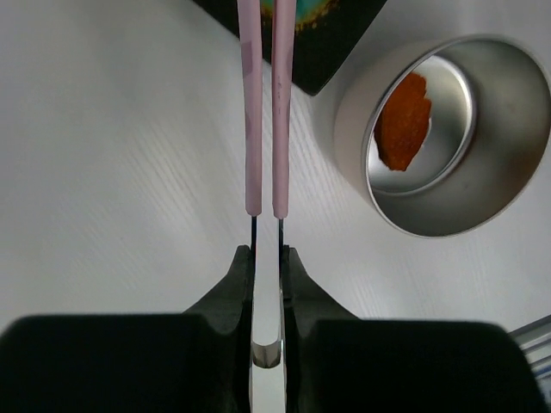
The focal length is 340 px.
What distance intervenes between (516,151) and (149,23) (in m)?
0.240

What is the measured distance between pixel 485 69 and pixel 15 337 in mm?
258

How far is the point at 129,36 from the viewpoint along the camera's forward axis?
19.6 centimetres

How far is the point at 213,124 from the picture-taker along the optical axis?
224mm

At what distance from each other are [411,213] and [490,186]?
5.3cm

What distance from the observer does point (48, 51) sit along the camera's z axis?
0.631ft

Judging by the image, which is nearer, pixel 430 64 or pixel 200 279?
pixel 430 64

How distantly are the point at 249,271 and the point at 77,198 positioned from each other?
177 mm

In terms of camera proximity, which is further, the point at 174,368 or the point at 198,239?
the point at 198,239

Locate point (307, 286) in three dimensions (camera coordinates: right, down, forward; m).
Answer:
(0.009, 0.022, 0.097)

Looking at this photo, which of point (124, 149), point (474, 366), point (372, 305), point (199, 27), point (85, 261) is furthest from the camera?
point (372, 305)

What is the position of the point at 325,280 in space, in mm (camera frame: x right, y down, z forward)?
(43, 62, 292)

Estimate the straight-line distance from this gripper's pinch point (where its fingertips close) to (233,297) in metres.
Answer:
0.062

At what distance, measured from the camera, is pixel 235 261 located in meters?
0.118

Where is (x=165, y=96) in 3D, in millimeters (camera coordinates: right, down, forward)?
(-71, -72, 212)

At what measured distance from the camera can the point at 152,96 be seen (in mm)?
211

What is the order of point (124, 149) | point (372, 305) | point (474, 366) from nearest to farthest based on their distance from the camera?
1. point (474, 366)
2. point (124, 149)
3. point (372, 305)

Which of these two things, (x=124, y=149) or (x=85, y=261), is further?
(x=85, y=261)

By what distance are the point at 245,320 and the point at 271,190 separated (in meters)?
0.175

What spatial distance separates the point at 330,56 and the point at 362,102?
0.033m

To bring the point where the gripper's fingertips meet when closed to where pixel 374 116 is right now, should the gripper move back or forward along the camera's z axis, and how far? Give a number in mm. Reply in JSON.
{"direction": "forward", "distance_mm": 26}

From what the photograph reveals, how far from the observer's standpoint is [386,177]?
259 millimetres

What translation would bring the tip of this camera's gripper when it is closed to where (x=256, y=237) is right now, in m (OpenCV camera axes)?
(-0.014, 0.003, 0.115)

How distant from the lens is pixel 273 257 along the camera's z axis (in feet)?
0.898

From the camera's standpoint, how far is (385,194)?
0.852 feet

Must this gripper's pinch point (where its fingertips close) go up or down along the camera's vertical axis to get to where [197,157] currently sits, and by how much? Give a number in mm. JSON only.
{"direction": "up", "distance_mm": 56}

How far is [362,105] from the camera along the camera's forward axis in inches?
7.55
